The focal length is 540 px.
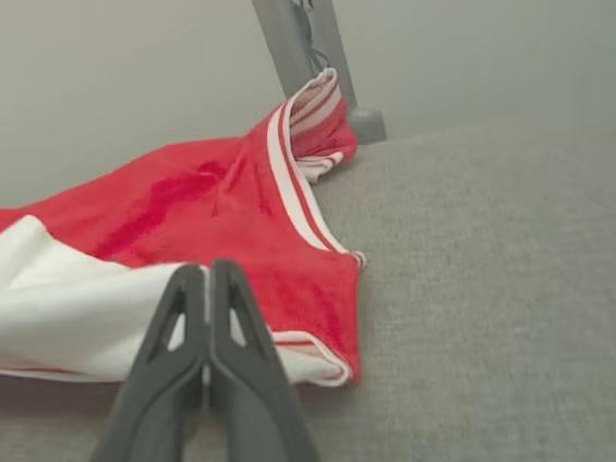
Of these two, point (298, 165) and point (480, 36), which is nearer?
point (298, 165)

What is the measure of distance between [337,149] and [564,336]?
0.153m

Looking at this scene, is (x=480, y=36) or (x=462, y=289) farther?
(x=480, y=36)

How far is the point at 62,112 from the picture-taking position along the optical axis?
0.602 m

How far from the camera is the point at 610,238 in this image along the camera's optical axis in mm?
214

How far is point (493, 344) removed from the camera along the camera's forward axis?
186 mm

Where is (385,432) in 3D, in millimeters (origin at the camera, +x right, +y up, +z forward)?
(22, -61, 169)

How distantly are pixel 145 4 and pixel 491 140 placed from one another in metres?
0.396

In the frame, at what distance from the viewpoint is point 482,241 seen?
227 mm

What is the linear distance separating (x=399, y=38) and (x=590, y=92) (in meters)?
0.188

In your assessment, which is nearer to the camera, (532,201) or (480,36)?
(532,201)

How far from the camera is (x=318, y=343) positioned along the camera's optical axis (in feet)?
0.598

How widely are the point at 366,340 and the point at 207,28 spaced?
440 millimetres

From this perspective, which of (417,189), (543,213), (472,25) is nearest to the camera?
(543,213)

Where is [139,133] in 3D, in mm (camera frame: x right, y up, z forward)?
(-201, 118, 616)

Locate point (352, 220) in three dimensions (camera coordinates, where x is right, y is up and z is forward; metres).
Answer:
(0.020, 0.005, 0.260)

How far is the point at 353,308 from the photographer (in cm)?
20.3

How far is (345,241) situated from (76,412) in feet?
0.442

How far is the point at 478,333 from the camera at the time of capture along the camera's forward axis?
0.191 m

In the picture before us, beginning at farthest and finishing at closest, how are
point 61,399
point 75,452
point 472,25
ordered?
point 472,25 → point 61,399 → point 75,452

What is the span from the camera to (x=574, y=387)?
170 millimetres

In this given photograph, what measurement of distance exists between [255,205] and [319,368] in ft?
0.344

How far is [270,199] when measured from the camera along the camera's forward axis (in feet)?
0.840
